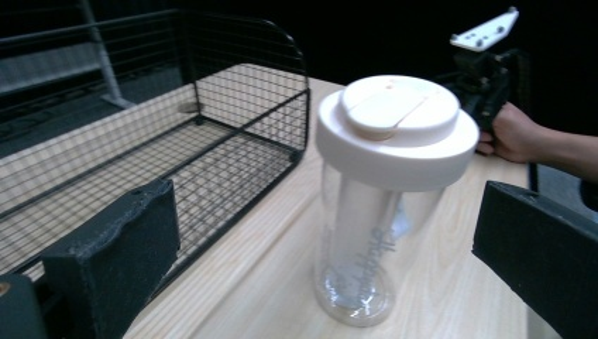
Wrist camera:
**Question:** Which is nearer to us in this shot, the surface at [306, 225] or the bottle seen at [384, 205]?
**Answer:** the bottle seen at [384, 205]

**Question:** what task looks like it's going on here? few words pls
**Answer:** Picking up a clear bottle

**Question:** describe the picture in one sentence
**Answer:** A clear bottle with a white lid stands on a light wood table between two dark gripper fingers, with a black wire basket on the left and a person's hand holding a dark device in the background.

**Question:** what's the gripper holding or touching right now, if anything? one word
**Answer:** Nothing

